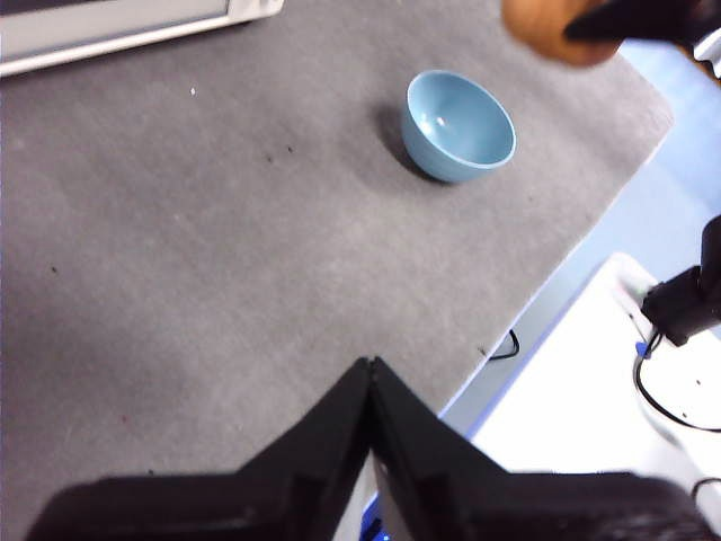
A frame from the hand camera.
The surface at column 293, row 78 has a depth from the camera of 20.1 in.
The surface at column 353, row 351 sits 15.6 in from the camera.
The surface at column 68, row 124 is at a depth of 15.5 in.
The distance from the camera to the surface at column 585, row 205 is 23.4 in.
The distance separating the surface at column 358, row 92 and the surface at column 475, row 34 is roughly 9.5 in.
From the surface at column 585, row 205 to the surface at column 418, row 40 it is 11.1 in.
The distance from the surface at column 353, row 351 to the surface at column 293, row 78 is 11.2 in.
